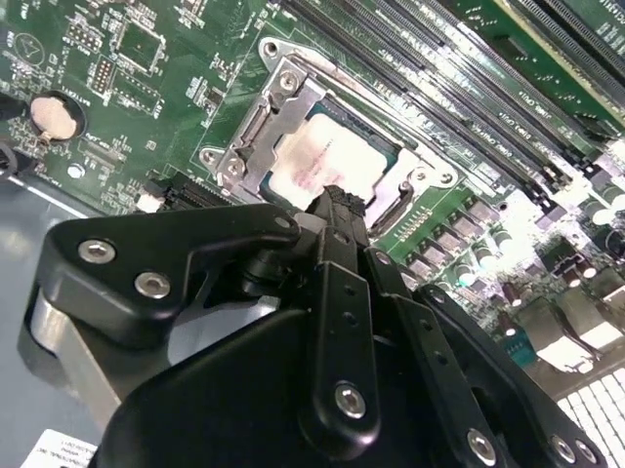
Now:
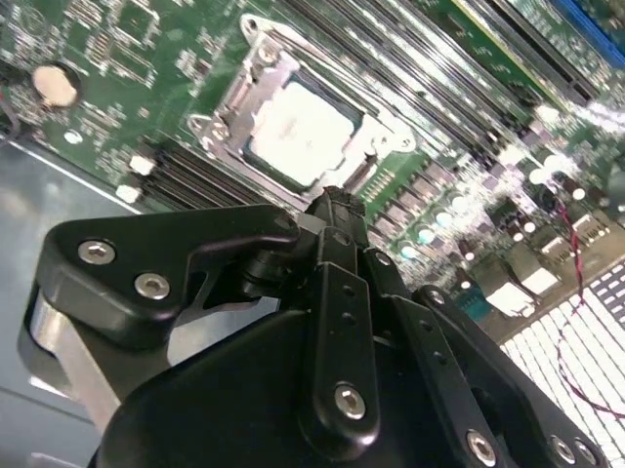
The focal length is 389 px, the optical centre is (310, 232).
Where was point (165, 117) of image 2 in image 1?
[175, 150]
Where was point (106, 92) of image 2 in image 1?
[110, 123]
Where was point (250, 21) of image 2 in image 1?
[269, 45]
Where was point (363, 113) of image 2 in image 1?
[399, 146]
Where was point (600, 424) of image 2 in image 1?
out of view
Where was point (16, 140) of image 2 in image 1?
[14, 176]
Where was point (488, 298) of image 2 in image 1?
[539, 351]
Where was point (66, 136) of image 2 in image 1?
[69, 170]
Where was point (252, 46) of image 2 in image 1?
[271, 72]
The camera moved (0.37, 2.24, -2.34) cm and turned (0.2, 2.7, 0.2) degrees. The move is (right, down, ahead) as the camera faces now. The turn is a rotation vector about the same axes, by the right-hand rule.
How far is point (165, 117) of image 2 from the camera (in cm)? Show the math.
Same point in image 1: (175, 150)
Lens distortion: small
Without the rotation = (175, 150) rotated by (-0.2, -2.7, -0.2) degrees = (154, 150)
Shift in y = 150 − 117 = 33 px
Pixels from centre = 150 − 232 = -82 px
Depth = (focal length × move down − pixels from centre × move ahead) ÷ shift = (389 × 2.24 − (-82) × (-2.34)) ÷ 33 = (871.36 − 191.88) ÷ 33 = 679.48 ÷ 33 = 20.6 cm
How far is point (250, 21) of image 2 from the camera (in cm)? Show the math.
Same point in image 1: (269, 45)
Lens distortion: small
Without the rotation = (269, 45) rotated by (-0.2, -2.7, -0.2) degrees = (250, 46)
Shift in y = 46 − 21 = 25 px
Pixels from centre = 46 − 232 = -186 px
Depth = (focal length × move down − pixels from centre × move ahead) ÷ shift = (389 × 2.24 − (-186) × (-2.34)) ÷ 25 = (871.36 − 435.24) ÷ 25 = 436.12 ÷ 25 = 17.4 cm
